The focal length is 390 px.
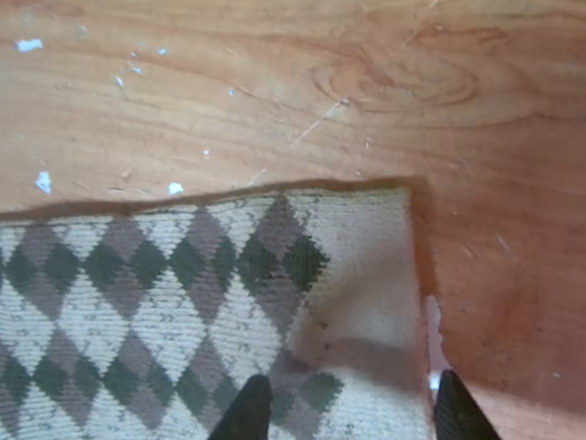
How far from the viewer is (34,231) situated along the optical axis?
0.150m

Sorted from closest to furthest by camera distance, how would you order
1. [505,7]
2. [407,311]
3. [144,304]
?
[505,7] < [407,311] < [144,304]

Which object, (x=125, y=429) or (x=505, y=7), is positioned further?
(x=125, y=429)

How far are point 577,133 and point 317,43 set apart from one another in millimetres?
73

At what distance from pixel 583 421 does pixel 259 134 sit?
0.385ft

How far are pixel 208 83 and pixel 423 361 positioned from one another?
100 mm

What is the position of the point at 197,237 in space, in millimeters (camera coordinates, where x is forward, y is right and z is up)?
(129, -29, -4)

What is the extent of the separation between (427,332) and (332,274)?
0.103ft

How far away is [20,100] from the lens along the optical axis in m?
0.146

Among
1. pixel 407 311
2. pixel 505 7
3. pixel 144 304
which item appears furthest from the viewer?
pixel 144 304

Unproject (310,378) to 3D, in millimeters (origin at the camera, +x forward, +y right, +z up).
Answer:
(123, 6, -44)

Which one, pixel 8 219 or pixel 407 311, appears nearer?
pixel 407 311

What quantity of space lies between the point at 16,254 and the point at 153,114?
0.069 meters

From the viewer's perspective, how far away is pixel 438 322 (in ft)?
0.355

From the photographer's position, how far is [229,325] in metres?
0.129

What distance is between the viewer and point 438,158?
0.100 metres

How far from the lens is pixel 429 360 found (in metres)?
0.111

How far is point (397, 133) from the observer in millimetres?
103

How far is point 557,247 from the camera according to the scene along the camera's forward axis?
0.306 feet

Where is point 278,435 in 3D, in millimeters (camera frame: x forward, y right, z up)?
(130, -3, -62)

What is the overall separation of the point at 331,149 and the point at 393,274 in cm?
3.8

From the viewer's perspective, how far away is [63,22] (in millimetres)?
134
